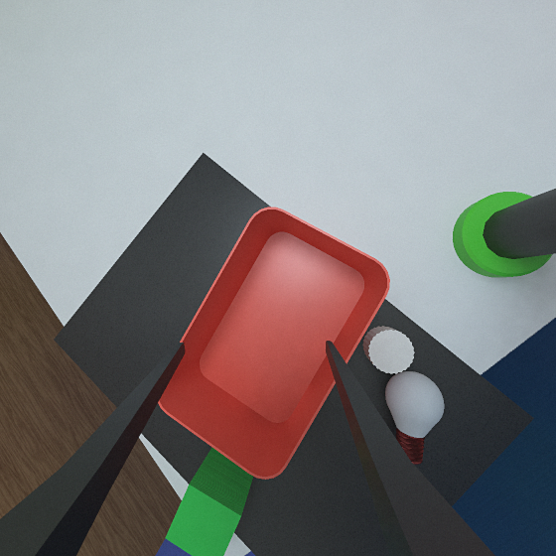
The photo places the bin near (272, 340) at a depth of 29.4 cm.
The distance from the camera to the bulb near (413, 410) is 22.6 cm.
The distance between the lens and pixel (280, 352) is 29.2 cm.
The block near (210, 507) has a depth from the camera of 23.7 cm.
The vector from the cap near (388, 349) to the block near (210, 507) has a length of 23.5 cm.
